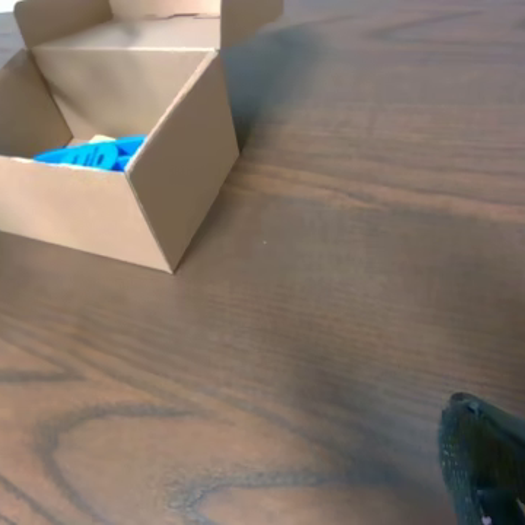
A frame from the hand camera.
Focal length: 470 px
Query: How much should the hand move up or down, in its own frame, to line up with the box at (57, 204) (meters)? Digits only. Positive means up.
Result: -0.033
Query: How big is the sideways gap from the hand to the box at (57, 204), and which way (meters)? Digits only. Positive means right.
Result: -0.106
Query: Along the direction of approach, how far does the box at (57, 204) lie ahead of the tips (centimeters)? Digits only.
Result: 25.0
